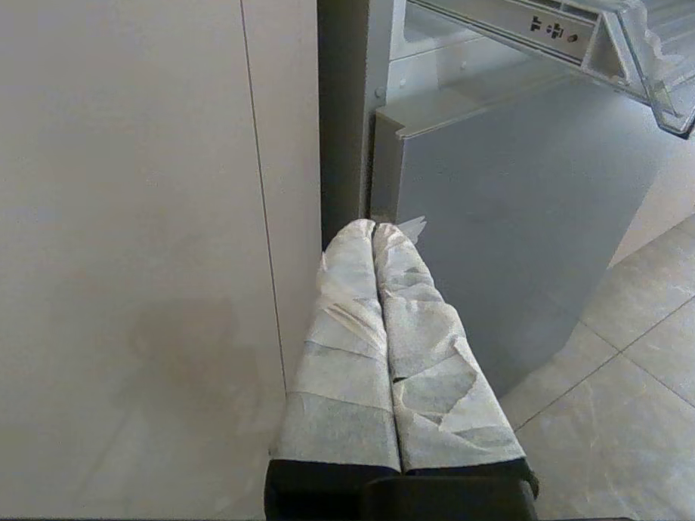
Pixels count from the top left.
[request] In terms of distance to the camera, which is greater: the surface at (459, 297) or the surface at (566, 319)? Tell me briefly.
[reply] It would be the surface at (566, 319).
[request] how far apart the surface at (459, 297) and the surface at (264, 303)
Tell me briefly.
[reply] I'd say 28.2 cm.
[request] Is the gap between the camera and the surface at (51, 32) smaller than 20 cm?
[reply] No
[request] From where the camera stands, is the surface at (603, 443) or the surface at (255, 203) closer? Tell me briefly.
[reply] I'd say the surface at (255, 203).
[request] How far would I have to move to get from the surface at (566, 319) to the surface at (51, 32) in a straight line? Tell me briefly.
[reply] Roughly 104.3 cm.
